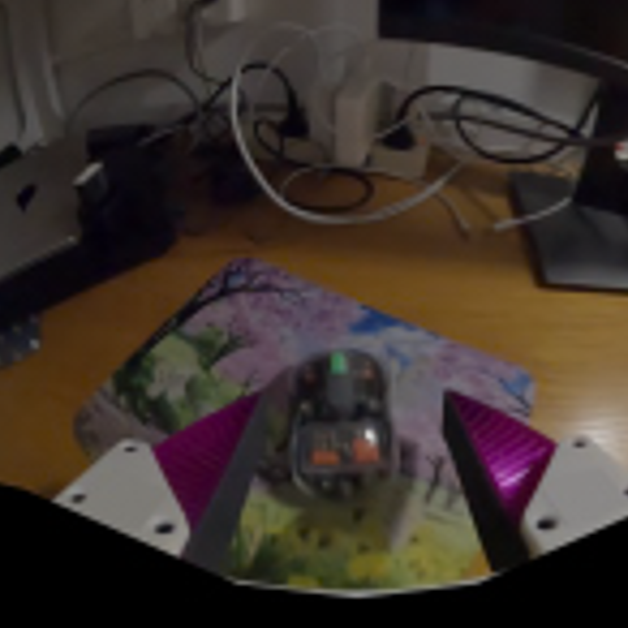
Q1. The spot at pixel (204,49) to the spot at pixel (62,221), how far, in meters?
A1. 0.324 meters

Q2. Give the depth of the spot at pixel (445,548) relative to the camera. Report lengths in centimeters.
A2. 16.9 centimeters

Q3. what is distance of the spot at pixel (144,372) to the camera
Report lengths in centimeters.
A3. 25.5 centimeters

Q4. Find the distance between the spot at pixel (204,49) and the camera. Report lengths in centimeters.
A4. 42.6 centimeters

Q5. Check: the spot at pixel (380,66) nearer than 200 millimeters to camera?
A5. no

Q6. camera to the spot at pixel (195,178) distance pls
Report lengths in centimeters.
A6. 42.2 centimeters

